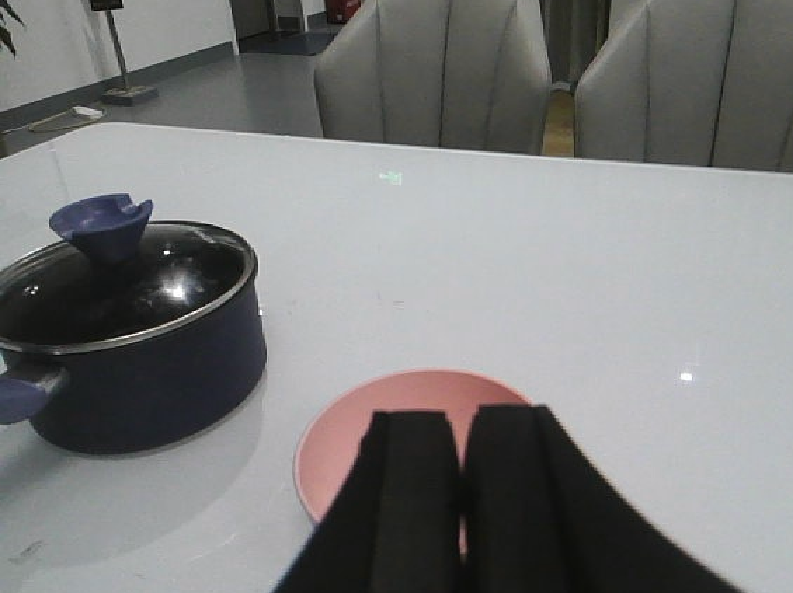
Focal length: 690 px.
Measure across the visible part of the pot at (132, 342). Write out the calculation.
Actual span: about 16.0 cm
Edge pixels: (133, 202), (133, 450)
Apparent span = 450 - 202 = 248 px
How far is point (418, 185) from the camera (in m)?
0.839
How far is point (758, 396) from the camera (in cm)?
47.5
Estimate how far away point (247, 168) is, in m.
0.910
